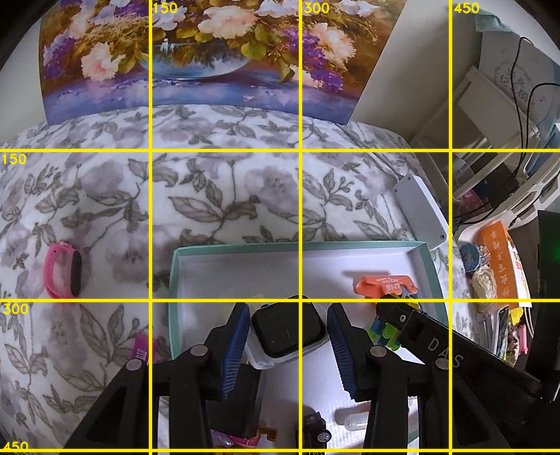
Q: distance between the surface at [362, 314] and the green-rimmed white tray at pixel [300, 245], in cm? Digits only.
9.9
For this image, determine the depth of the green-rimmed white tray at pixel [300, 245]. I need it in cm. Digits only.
20.2
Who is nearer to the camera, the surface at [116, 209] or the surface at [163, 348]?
surface at [163, 348]
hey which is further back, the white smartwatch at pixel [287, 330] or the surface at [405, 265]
surface at [405, 265]
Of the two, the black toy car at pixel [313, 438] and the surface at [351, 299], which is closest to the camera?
black toy car at pixel [313, 438]
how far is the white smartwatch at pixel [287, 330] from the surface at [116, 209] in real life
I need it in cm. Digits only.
21.2
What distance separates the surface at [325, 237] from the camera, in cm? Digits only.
24.7
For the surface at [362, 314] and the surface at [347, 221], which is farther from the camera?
surface at [347, 221]
